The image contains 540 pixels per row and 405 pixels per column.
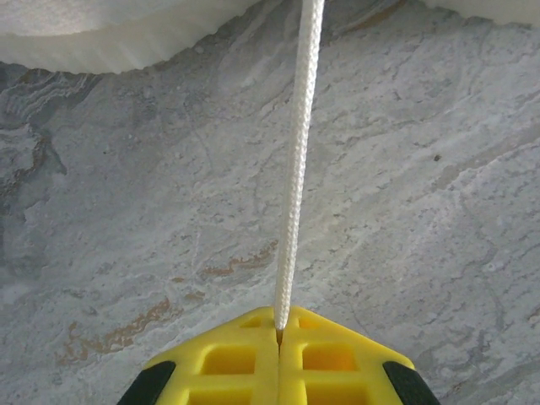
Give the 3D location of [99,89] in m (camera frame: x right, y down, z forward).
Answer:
(-0.065, -0.042, 0.121)

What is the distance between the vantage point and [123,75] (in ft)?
0.389

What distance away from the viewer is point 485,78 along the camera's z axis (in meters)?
0.102

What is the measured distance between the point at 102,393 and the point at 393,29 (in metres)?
0.199

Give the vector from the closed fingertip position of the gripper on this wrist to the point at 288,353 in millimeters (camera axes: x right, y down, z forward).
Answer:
(2, -5, -27)

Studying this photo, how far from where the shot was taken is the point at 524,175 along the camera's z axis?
108 mm

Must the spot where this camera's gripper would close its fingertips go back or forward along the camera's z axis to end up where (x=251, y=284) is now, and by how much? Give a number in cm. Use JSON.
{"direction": "forward", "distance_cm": 4.0}

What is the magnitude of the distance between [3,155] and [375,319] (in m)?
0.164

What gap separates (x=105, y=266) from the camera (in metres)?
0.141

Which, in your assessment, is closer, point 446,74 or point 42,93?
point 446,74

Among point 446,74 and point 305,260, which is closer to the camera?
point 446,74

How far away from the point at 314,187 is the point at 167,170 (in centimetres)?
5.6

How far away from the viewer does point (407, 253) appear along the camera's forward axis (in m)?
0.120

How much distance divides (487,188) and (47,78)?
0.163m

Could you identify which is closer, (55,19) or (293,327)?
(293,327)

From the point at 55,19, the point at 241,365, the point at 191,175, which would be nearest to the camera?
the point at 241,365

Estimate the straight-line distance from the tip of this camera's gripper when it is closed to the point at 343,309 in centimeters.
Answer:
4.5

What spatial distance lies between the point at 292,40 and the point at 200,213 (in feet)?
0.229

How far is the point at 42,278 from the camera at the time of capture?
0.147 meters

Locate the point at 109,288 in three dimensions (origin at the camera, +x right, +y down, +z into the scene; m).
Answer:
(-0.072, 0.037, 0.143)

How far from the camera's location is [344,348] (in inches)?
2.72

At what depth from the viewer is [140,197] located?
13.0cm

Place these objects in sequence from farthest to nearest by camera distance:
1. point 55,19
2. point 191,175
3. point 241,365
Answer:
point 191,175
point 55,19
point 241,365

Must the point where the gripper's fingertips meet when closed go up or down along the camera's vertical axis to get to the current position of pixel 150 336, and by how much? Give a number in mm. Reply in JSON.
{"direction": "down", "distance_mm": 24}

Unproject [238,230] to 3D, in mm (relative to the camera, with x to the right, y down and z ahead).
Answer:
(-14, 11, 127)

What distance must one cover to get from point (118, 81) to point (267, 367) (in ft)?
0.361

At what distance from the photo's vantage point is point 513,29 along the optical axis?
98 mm
